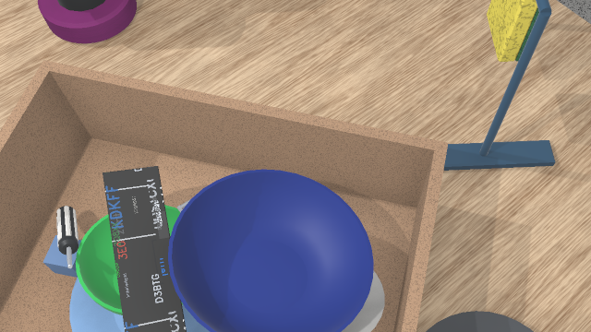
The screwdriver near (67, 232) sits 22.2 in from the camera.
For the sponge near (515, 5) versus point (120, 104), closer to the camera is the sponge near (515, 5).
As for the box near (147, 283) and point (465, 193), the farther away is point (465, 193).
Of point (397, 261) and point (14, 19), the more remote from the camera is point (14, 19).
